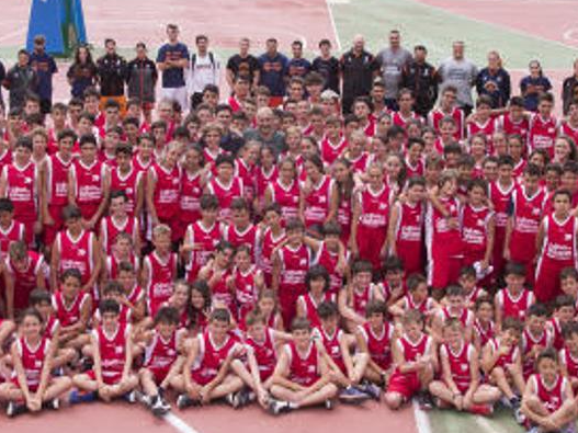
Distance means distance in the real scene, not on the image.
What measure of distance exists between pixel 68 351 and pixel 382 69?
7397mm

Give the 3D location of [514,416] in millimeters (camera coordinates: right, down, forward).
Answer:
(1677, 1481, 6854)

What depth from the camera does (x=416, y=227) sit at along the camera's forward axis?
28.5 feet

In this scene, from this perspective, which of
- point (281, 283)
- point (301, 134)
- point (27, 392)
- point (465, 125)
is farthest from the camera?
point (465, 125)

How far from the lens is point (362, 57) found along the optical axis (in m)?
13.3

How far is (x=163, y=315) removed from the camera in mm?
7198

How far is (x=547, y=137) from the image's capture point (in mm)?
11010

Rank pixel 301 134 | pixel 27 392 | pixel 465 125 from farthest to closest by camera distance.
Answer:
pixel 465 125
pixel 301 134
pixel 27 392

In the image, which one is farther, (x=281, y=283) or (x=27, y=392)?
(x=281, y=283)

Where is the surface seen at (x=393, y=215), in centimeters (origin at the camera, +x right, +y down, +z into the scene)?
(97, -1, 866)

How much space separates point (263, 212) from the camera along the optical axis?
28.6ft

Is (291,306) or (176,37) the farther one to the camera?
(176,37)

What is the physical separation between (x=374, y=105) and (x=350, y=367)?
5.42 m

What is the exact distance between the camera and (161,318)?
7.19m

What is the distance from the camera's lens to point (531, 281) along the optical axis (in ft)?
28.3

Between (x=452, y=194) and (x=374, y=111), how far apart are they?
3560mm

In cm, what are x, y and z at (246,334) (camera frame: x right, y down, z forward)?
(-34, 95, 744)

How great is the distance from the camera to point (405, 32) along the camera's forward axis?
29506mm

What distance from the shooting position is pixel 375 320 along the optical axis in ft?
24.1

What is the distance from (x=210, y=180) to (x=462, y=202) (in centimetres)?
245

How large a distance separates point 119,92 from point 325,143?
15.4 ft

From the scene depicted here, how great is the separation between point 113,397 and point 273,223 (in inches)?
85.2

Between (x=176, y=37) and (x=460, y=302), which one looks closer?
(x=460, y=302)
